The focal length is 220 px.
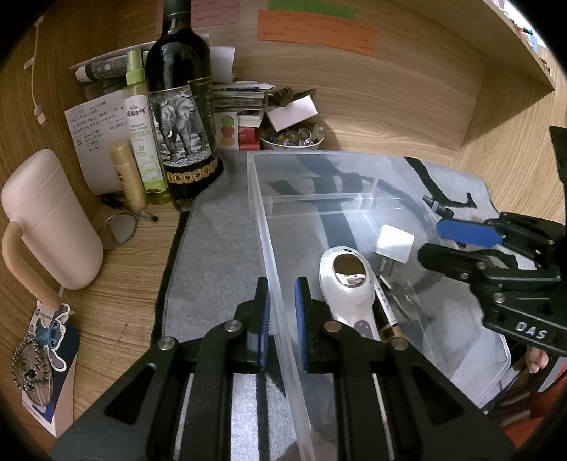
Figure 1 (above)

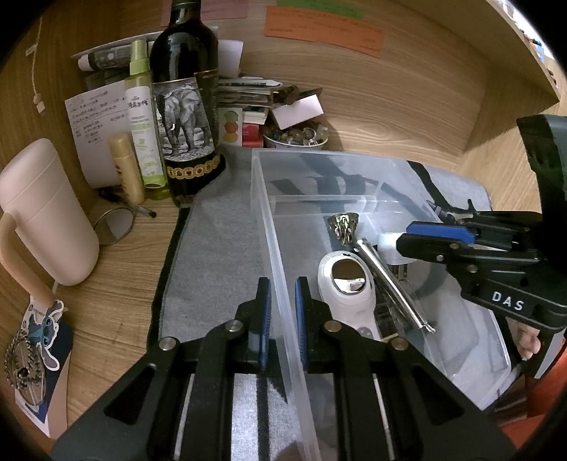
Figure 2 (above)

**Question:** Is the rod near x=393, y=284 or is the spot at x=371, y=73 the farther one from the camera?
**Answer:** spot at x=371, y=73

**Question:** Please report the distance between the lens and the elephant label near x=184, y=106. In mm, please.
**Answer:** 161

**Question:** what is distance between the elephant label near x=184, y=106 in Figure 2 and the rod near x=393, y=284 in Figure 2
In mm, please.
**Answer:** 247

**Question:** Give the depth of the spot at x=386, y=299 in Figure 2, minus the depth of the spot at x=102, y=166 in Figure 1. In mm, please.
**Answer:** -43

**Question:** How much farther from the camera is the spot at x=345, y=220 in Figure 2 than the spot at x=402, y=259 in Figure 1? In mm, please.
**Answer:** 41

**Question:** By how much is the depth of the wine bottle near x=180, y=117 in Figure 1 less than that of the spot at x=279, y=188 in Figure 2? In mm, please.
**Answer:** 53

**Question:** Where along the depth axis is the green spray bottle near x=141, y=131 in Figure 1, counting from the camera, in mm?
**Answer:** 198

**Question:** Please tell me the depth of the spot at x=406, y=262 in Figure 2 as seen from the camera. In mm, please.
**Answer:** 180

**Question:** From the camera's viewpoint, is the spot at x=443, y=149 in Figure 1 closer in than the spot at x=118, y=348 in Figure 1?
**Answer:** Nope.

